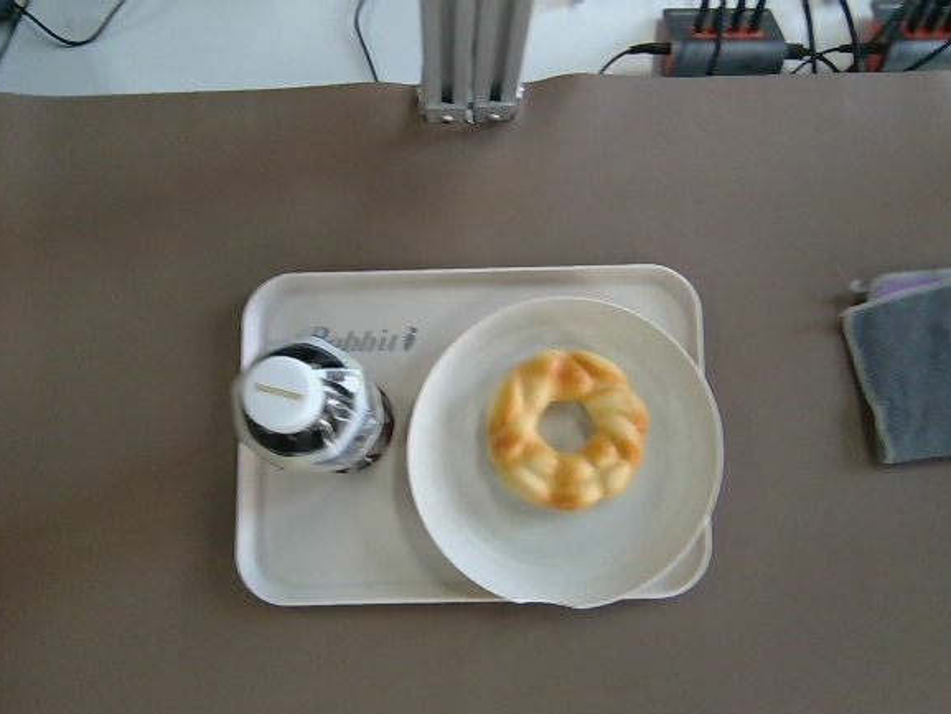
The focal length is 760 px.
Q: I want to know how far the white cap at (282, 394) is from the camera. Measure in inches. Roughly is fine.
A: 14in
Q: Is the width of the white cap at (282, 394) above 2in?
A: no
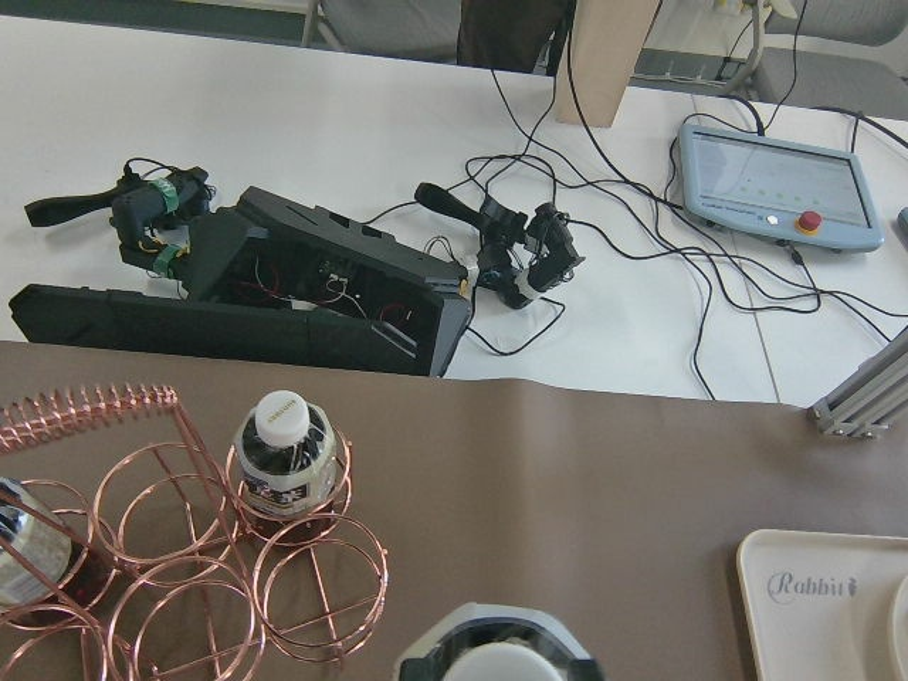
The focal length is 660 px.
Q: I want to know how far the white cap at (281, 412) is from the camera. Measure in inches. Roughly is fine.
A: 15in
